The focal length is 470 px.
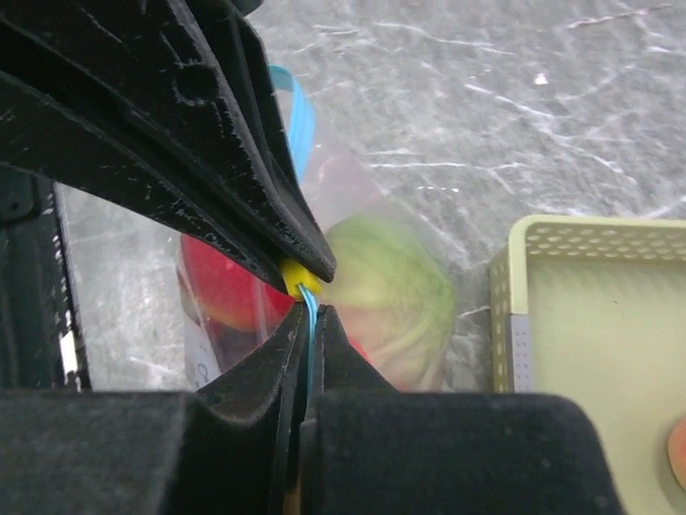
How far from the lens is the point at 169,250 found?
37.6 centimetres

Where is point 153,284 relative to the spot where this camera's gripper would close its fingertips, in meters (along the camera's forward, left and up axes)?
(0.220, 0.143, -0.004)

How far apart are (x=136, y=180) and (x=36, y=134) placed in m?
0.021

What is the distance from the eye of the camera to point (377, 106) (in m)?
0.411

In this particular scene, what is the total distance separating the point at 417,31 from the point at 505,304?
26.7 centimetres

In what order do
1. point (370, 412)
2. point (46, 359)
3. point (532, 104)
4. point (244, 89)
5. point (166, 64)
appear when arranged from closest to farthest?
1. point (370, 412)
2. point (166, 64)
3. point (244, 89)
4. point (46, 359)
5. point (532, 104)

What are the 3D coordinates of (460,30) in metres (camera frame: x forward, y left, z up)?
(0.431, -0.109, 0.211)

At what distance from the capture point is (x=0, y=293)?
361 millimetres

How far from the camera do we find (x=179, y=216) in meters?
0.109

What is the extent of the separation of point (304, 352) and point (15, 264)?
1.211 ft

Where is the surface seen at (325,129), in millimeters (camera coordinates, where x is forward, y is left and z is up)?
(404, 16, 111)

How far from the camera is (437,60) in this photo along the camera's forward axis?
423 mm

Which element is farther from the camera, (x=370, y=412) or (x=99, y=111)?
(x=99, y=111)

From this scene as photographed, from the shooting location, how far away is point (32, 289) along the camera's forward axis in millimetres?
364

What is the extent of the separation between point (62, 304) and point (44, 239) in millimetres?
57

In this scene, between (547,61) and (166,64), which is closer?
(166,64)

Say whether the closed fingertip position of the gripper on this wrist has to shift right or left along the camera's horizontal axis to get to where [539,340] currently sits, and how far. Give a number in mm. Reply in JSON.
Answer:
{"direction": "right", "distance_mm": 162}

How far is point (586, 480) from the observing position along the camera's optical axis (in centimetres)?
3.0

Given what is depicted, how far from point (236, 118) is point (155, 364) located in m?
0.307

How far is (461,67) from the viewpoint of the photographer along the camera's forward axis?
42.2cm

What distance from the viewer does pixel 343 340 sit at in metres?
0.110

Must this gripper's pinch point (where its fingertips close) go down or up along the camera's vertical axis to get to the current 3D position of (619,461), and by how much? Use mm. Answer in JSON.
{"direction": "down", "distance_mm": 132}

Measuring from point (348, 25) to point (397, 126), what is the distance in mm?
112

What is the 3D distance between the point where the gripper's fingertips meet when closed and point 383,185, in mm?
260

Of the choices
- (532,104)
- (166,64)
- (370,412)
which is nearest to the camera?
(370,412)

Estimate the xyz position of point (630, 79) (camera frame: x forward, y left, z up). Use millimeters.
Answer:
(423, -261, 161)

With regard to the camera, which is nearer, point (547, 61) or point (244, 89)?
point (244, 89)
